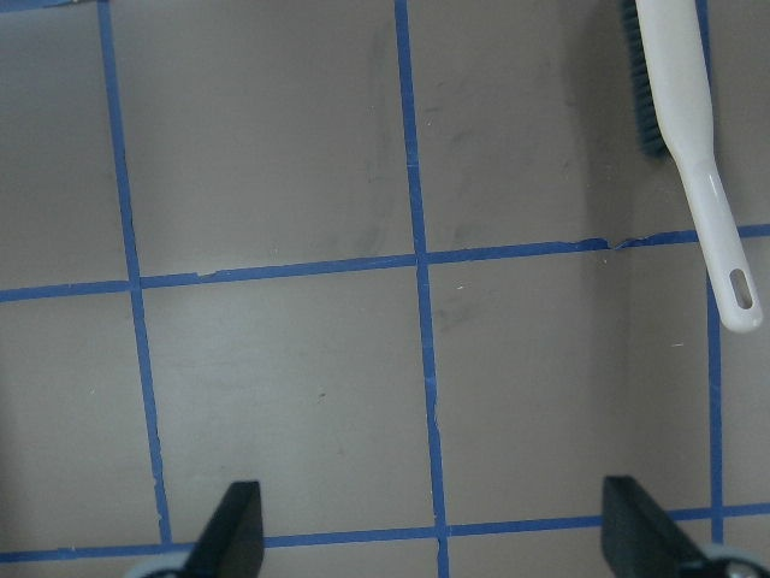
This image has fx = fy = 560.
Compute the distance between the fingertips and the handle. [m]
0.317
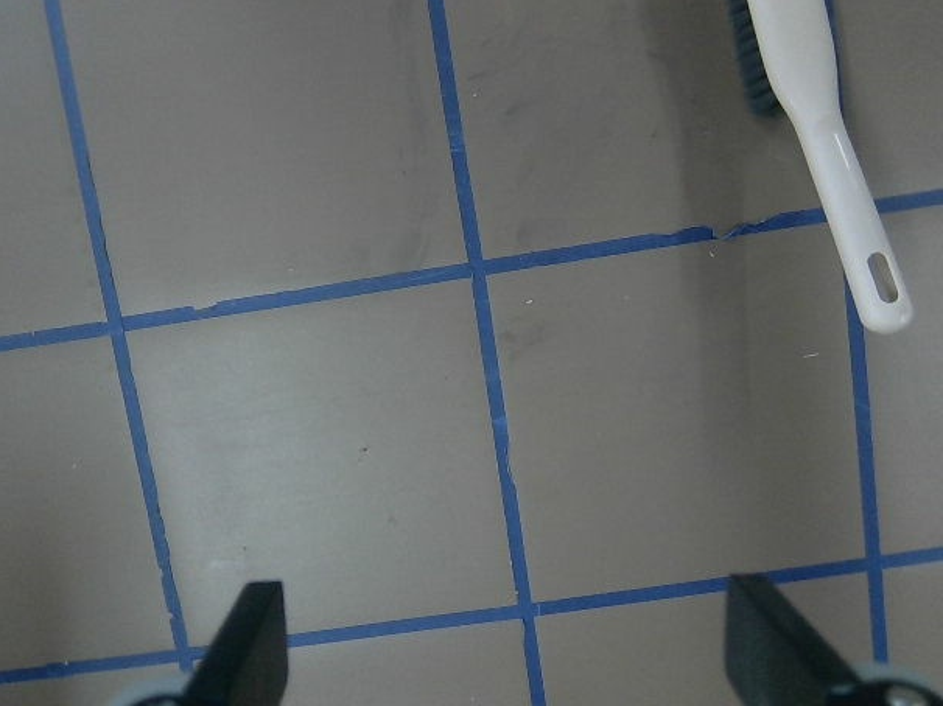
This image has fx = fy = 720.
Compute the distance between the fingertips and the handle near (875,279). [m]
0.320
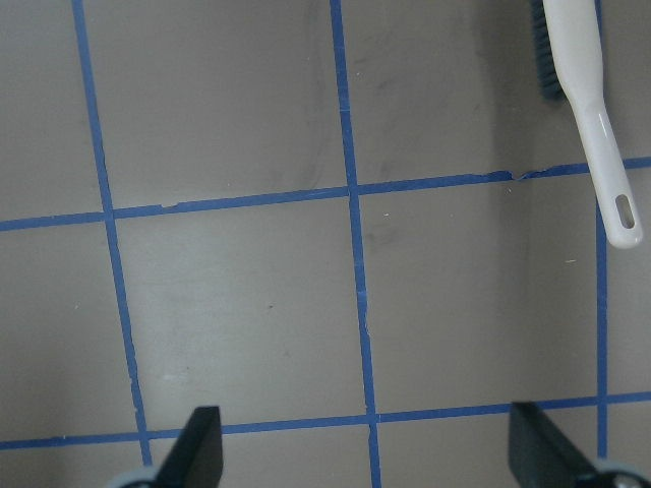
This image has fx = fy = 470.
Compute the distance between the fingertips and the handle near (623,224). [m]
0.316
